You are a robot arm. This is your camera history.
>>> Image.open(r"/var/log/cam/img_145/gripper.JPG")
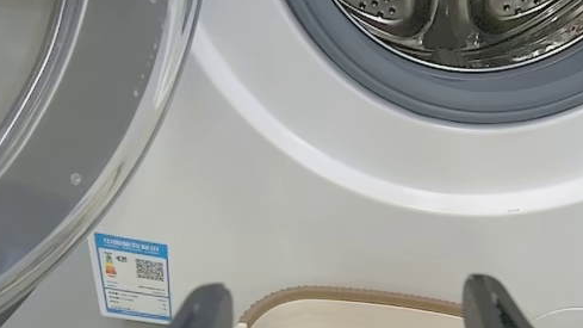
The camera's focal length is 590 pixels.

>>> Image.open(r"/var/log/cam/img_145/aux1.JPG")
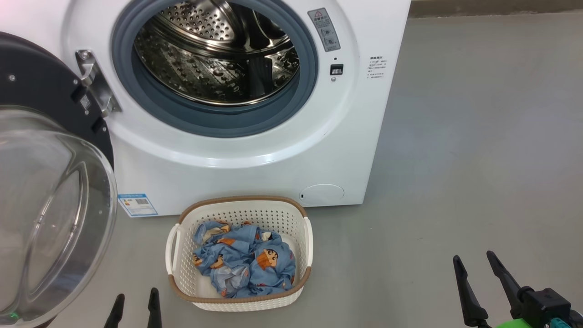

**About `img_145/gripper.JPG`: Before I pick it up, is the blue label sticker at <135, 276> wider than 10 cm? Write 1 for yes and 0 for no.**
0

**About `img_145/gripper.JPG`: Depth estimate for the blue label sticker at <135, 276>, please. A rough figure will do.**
Approx. 54 cm.

